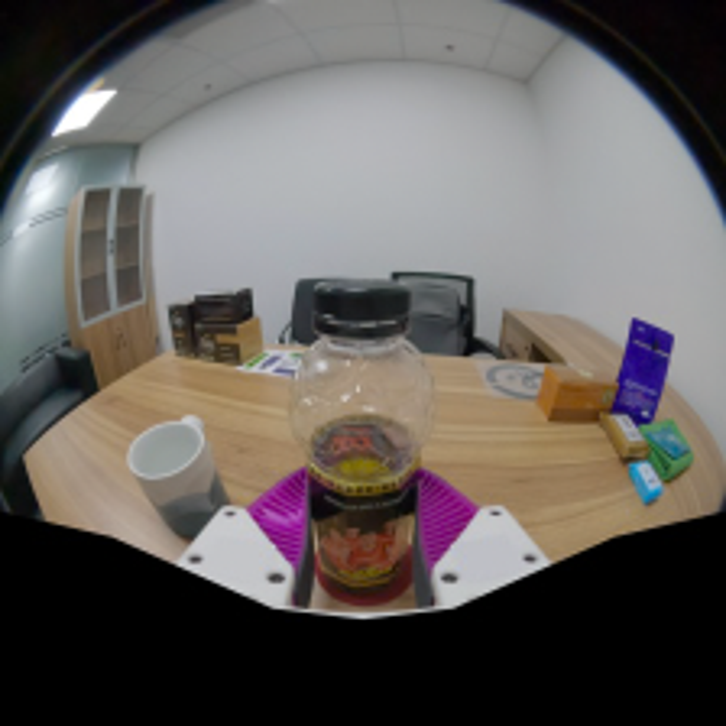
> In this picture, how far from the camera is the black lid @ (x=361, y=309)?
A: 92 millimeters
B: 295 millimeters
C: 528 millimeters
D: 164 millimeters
A: 92 millimeters
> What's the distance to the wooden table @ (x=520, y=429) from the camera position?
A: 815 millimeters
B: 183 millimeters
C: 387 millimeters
C: 387 millimeters
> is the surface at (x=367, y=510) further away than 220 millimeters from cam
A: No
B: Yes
A: No
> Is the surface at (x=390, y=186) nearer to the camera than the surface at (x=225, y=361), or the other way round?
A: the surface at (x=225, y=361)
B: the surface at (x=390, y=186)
A: the surface at (x=225, y=361)
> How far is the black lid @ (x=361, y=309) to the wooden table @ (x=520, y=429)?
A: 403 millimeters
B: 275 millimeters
A: 403 millimeters
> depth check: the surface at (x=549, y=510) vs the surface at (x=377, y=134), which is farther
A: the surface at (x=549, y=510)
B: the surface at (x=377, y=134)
B: the surface at (x=377, y=134)
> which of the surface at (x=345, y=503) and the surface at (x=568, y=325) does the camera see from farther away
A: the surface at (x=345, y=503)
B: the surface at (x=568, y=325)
B: the surface at (x=568, y=325)
